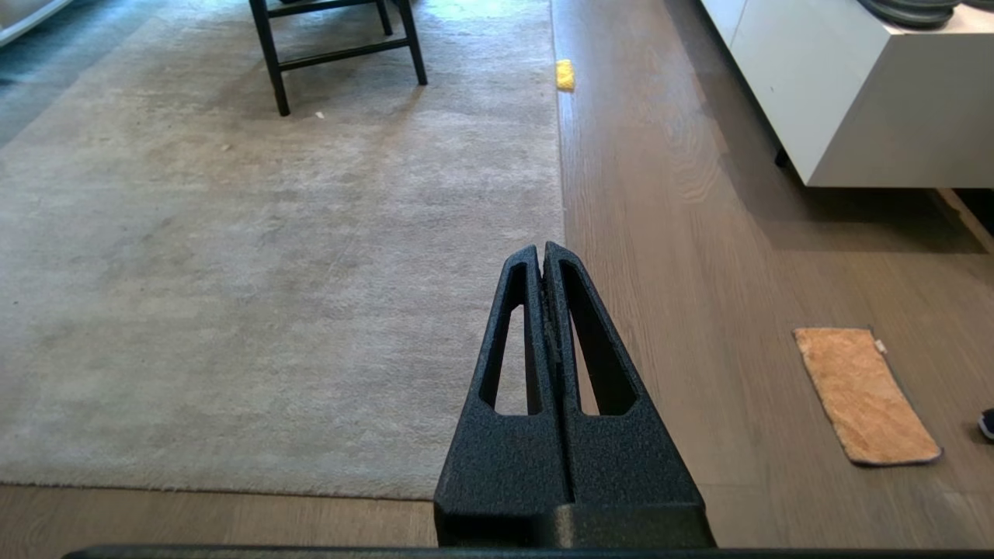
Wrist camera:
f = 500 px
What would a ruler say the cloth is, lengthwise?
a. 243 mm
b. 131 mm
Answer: a. 243 mm
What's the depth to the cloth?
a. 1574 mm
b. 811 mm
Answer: b. 811 mm
